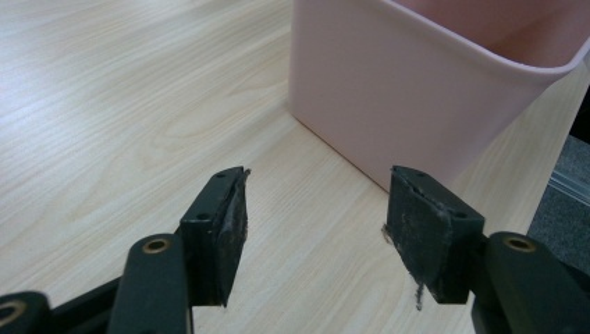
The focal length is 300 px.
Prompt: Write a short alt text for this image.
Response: An open black robot gripper over a wood-grain surface beside a pink bin.

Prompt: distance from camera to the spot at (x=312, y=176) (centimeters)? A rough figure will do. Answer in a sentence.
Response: From the viewpoint of this photo, the spot at (x=312, y=176) is 23 cm away.

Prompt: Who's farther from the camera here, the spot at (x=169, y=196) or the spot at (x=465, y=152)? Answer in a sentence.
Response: Ranking the spot at (x=169, y=196) and the spot at (x=465, y=152) by depth, the farther comes out as the spot at (x=169, y=196).

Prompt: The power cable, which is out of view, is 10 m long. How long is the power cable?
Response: The power cable is 10 m long.

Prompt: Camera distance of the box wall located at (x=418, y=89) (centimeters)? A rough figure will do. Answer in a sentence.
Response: Along the camera's viewing axis, the box wall located at (x=418, y=89) is 16 cm out.

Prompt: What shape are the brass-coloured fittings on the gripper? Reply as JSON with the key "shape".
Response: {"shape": "round"}

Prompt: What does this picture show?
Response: Two black gripper fingers are held open above a light wood-grain surface, with a pink open-topped container standing just beyond them.

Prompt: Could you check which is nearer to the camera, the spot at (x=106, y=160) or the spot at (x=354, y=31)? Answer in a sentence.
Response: For the spot at (x=106, y=160) versus the spot at (x=354, y=31), closer to the camera is the spot at (x=354, y=31).

